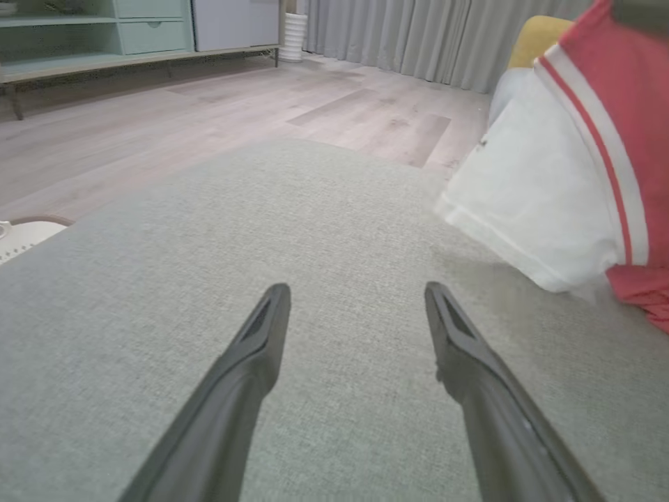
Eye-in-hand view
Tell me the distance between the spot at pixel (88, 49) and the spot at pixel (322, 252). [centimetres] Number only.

203.4

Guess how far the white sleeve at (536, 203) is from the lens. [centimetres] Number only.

22.5

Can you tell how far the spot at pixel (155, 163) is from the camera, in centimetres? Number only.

119.7

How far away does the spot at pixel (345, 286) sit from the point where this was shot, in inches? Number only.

9.3

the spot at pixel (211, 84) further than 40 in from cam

yes

